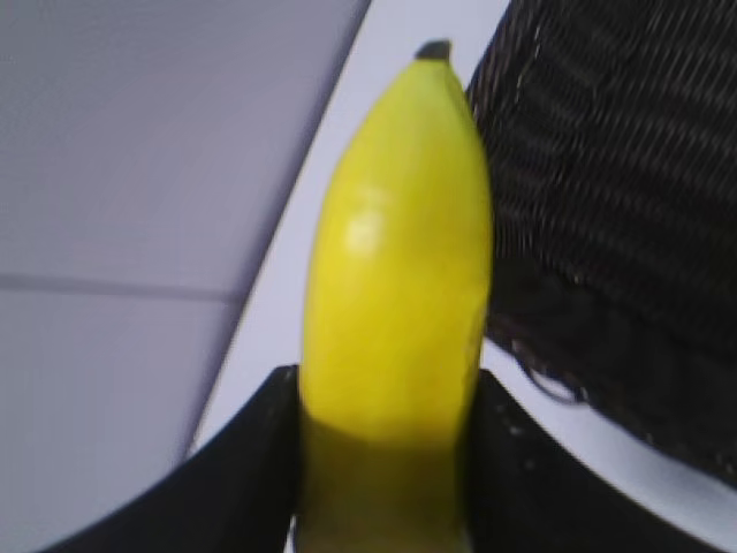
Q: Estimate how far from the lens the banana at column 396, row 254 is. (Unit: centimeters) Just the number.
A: 8.4
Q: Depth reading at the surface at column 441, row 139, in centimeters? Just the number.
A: 8.5
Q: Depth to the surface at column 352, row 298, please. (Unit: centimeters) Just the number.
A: 8.6
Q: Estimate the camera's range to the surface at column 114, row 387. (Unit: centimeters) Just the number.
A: 43.5
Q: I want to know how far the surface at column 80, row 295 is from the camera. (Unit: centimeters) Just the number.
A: 39.2
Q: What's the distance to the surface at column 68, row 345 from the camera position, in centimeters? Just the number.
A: 40.1
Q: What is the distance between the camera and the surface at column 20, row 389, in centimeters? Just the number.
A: 38.9
